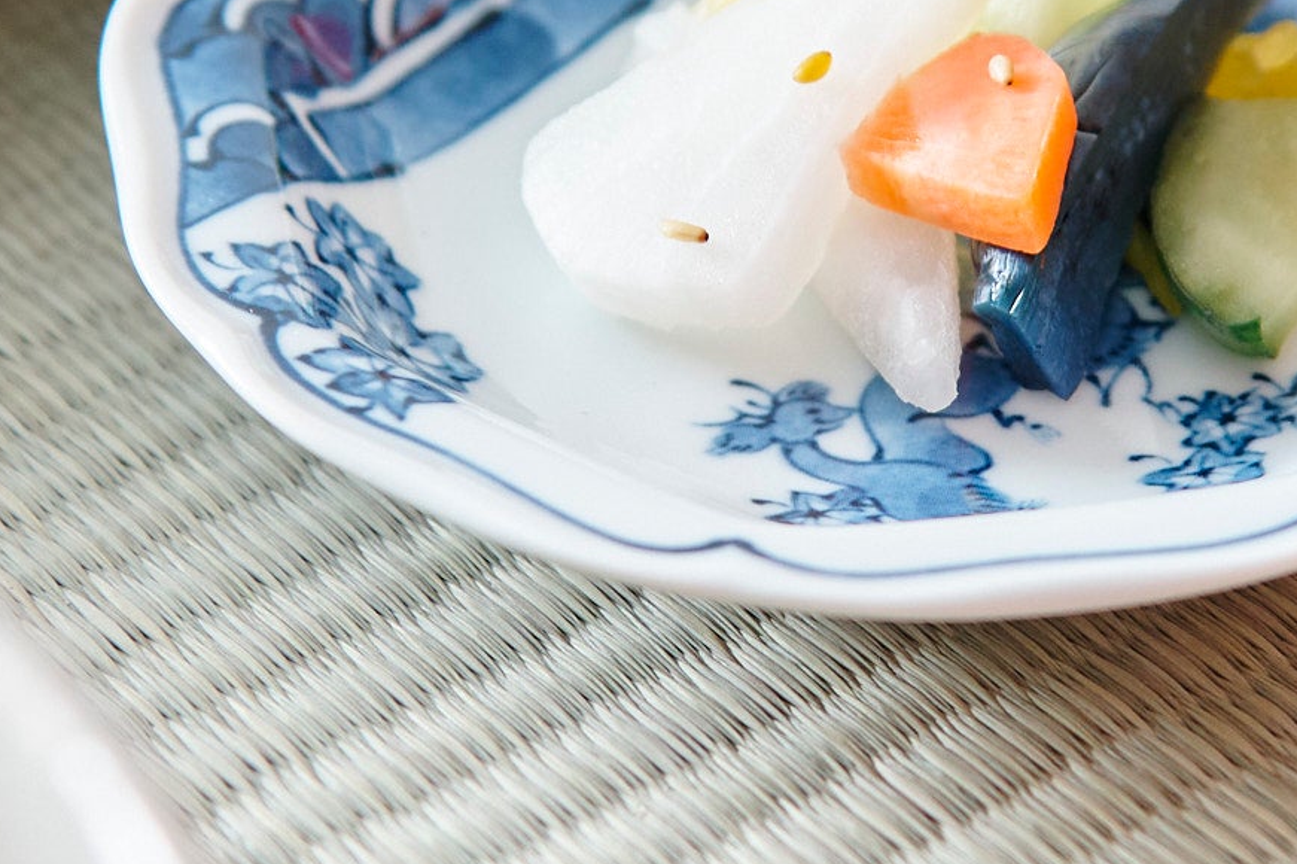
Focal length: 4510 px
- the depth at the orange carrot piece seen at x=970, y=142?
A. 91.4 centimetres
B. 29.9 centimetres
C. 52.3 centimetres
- B. 29.9 centimetres
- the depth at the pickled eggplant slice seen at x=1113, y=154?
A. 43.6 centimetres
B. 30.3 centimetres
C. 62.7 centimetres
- B. 30.3 centimetres
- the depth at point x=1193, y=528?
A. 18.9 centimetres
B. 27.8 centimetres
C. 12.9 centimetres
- B. 27.8 centimetres
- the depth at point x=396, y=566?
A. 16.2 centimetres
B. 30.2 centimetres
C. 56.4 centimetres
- B. 30.2 centimetres
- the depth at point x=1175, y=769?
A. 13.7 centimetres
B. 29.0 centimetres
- B. 29.0 centimetres
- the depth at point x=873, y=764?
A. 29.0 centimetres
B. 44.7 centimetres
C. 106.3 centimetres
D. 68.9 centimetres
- A. 29.0 centimetres
